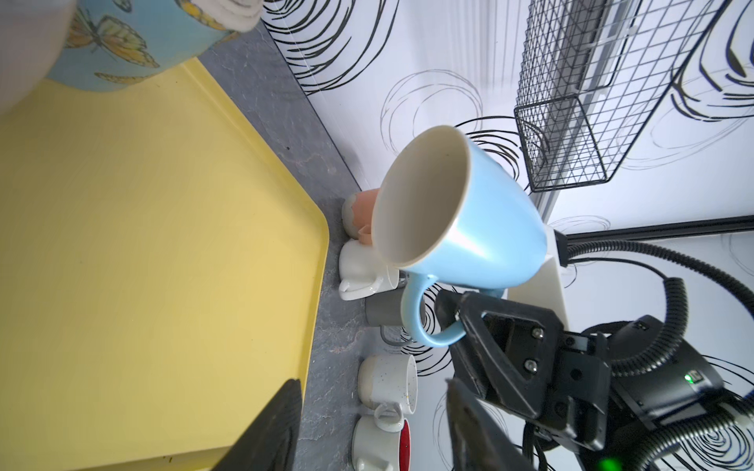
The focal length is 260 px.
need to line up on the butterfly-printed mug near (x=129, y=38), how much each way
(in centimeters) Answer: 11 cm left / 11 cm up
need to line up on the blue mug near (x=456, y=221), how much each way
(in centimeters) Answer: 4 cm right / 4 cm up
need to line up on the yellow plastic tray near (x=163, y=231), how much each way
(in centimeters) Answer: 15 cm left / 1 cm up
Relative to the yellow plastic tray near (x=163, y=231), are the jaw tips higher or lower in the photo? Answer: lower
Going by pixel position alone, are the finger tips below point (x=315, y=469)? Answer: no
